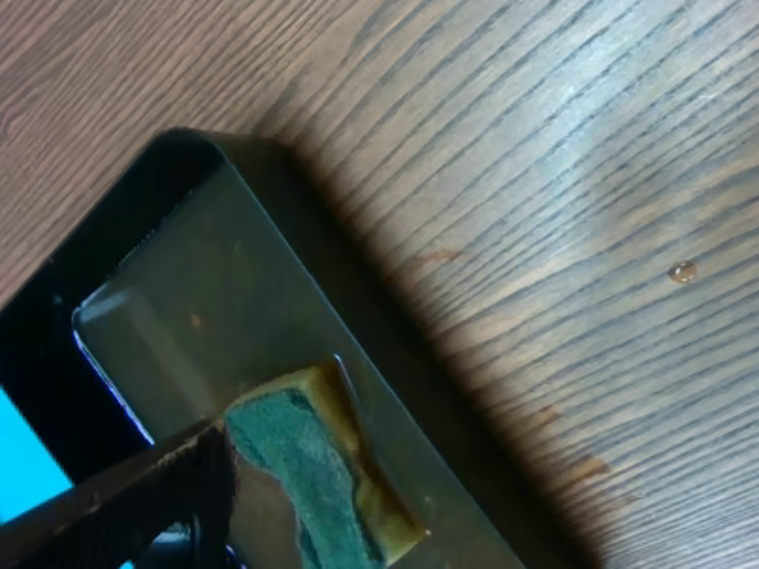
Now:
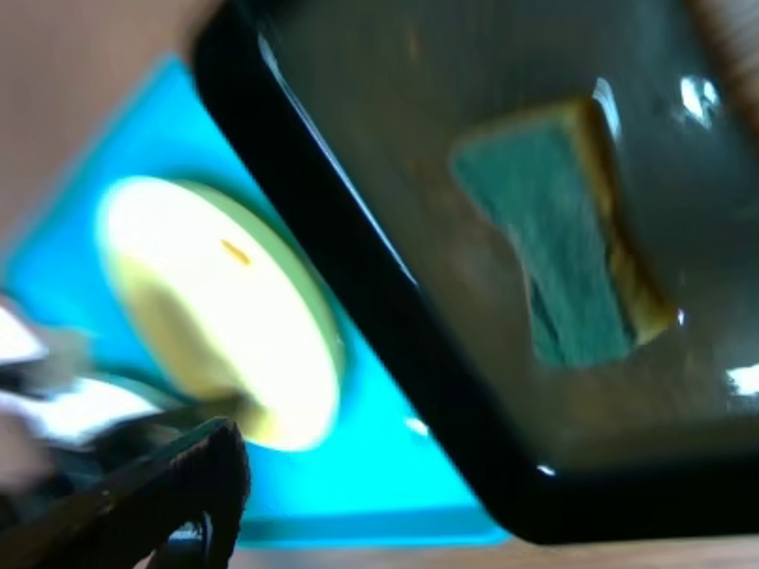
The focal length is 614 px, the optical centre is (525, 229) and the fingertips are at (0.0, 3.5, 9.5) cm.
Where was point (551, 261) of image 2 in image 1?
[304, 500]
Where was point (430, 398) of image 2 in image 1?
out of view
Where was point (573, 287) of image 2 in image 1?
[325, 520]
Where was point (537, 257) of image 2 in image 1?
[294, 496]
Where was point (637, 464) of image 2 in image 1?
out of view
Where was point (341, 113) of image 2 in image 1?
[137, 373]
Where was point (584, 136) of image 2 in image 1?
[323, 393]
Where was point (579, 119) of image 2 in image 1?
[316, 380]
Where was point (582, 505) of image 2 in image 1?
out of view
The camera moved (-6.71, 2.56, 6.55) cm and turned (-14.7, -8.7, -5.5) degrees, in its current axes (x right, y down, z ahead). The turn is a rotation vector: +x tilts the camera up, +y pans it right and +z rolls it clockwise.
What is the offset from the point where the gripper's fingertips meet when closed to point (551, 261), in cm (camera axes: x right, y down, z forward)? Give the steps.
Same point in image 1: (304, 500)
Lens distortion: small
Without the rotation = (304, 500) rotated by (14.7, 8.7, 5.5) degrees = (401, 305)
Disparity in x = 401 - 551 = -150 px
Pixels from centre = 401 - 525 = -124 px
Depth = (focal length · move right - pixels from centre · move ahead) / disparity = (614 · (-6.71) - (-124) · 6.55) / (-150) = (-4119.94 - (-812.2)) / (-150) = -3307.74 / (-150) = 22.1 cm
Right of the camera = (x - centre x) · depth / focal length = (551 - 525) · 22.1 / 614 = 0.9 cm
Down from the camera = (y - centre y) · depth / focal length = (261 - 229) · 22.1 / 614 = 1.2 cm
From the fingertips = (right, down, depth) - fingertips = (0.9, 1.2, 22.1) - (0.0, 3.5, 9.5) = (0.9, -2.3, 12.6) cm
Between the fingers? no
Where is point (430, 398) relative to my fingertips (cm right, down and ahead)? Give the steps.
Same point in image 1: out of view, so can't triangulate
Depth ≈ 29.0 cm
Right of the camera = (x - centre x) · depth / focal length = (430 - 525) · 29.0 / 614 = -4.5 cm
Down from the camera = (y - centre y) · depth / focal length = (398 - 229) · 29.0 / 614 = 8.0 cm
From the fingertips = (right, down, depth) - fingertips = (-4.5, 8.0, 29.0) - (0.0, 3.5, 9.5) = (-4.5, 4.5, 19.5) cm
Between the fingers? no
